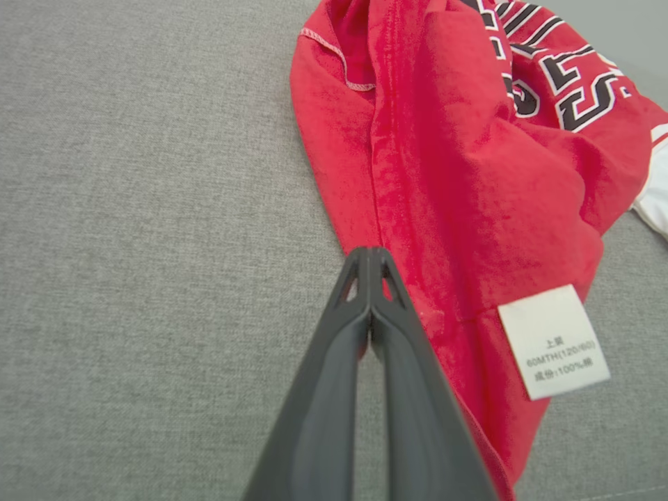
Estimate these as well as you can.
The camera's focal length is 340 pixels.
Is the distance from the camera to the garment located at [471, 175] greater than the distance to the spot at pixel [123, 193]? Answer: No
